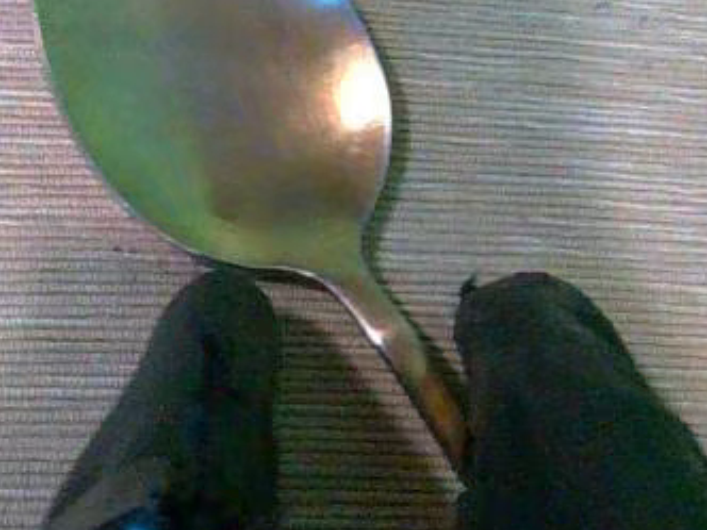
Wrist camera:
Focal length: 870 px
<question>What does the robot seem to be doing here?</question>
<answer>Picking up or placing a spoon</answer>
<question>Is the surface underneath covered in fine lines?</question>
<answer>Yes, the surface has a fine striped or ribbed texture.</answer>
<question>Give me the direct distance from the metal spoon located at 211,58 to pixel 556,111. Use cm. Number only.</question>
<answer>4.8</answer>
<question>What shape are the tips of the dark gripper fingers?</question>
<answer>The tips of the dark fingers are rounded.</answer>
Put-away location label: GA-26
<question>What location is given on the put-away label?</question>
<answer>The put-away label gives the location GA-26.</answer>
